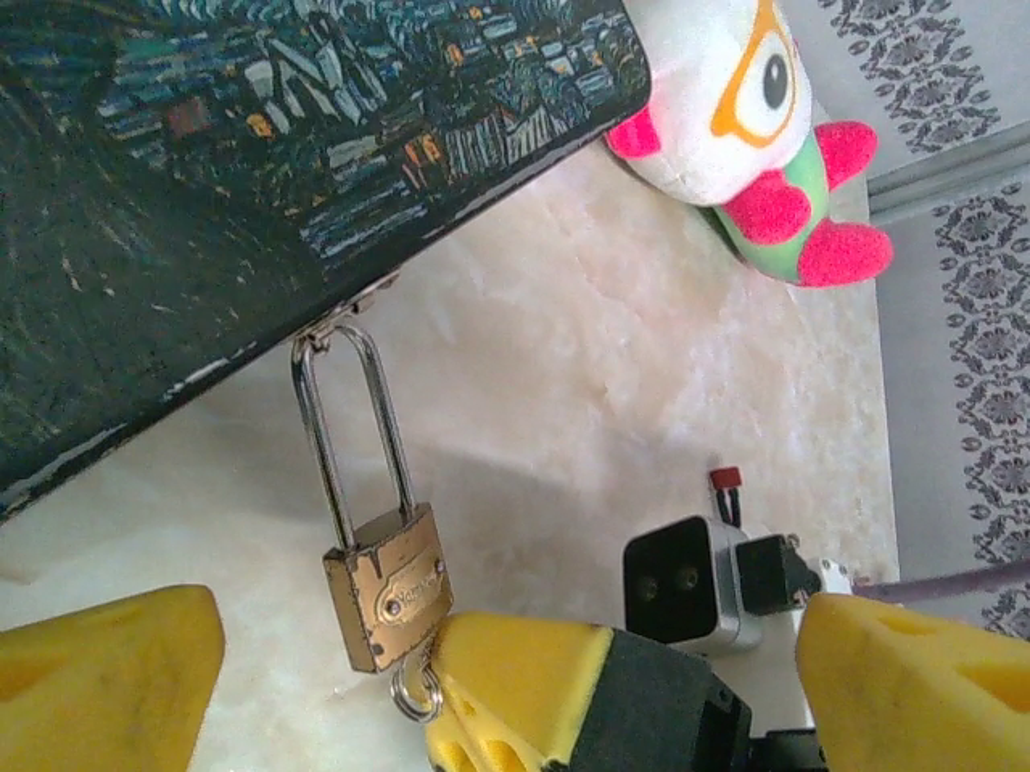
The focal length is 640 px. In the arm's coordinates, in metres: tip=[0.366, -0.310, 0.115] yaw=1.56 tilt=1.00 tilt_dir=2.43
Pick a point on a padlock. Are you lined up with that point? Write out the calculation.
Padlock: pixel (387, 583)
Going straight down, the gripper lands at: (331, 600)
Gap right in the image ≈ 0.011 m
Gap up in the image ≈ 0.003 m
Image right, in the arm's axes = (cos(yaw), sin(yaw)) = (cos(1.56), sin(1.56)) = (0.011, 1.000)
Image up, in the arm's axes = (-sin(yaw), cos(yaw)) = (-1.000, 0.011)
Move = gap right · image right + gap up · image up = 0.011 · (0.011, 1.000) + 0.003 · (-1.000, 0.011) = (-0.003, 0.011) m
Target = tip + move = (0.366, -0.310) + (-0.003, 0.011) = (0.363, -0.299) m
Length of the move = √((-0.003)² + 0.011²) = 0.011 m
Lined up (within 0.02 m)? 0.011 < 0.02, so yes
